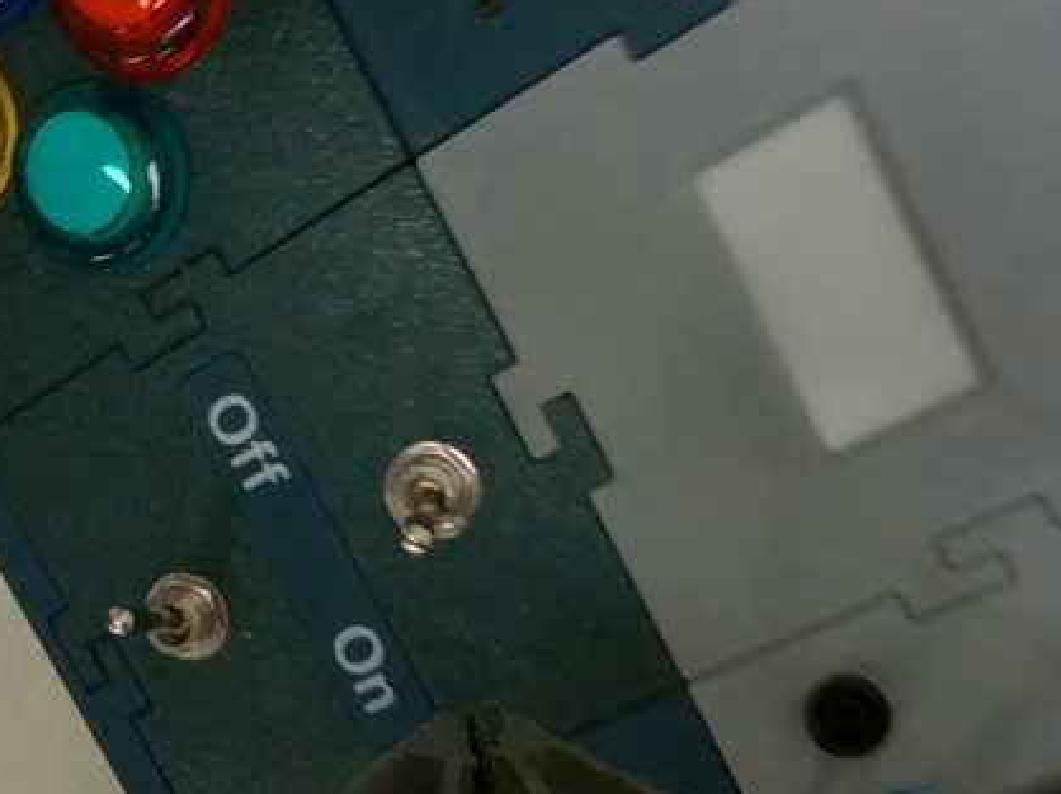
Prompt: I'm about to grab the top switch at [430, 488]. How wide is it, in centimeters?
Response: Roughly 1.7 centimeters.

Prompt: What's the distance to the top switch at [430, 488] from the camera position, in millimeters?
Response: It's 188 millimeters away.

